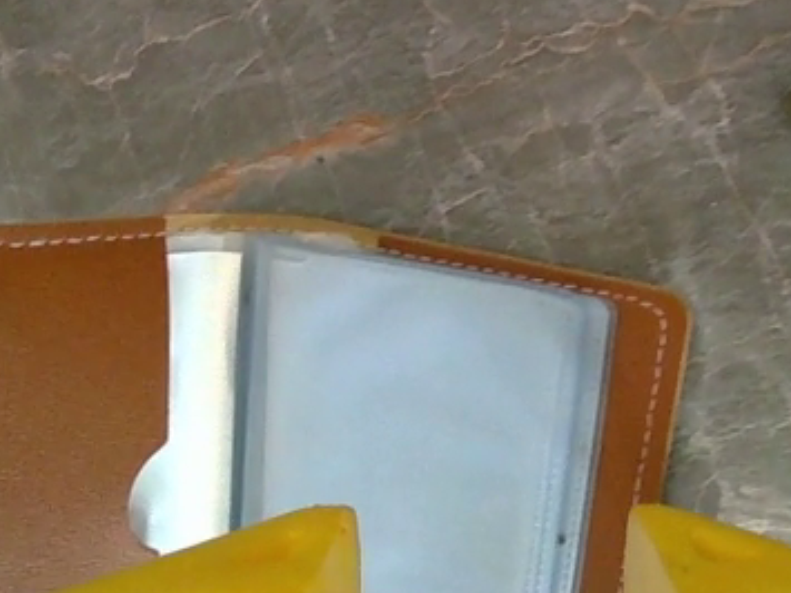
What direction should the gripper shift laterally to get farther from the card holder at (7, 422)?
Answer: right
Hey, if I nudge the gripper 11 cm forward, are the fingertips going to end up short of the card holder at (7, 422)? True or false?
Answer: false
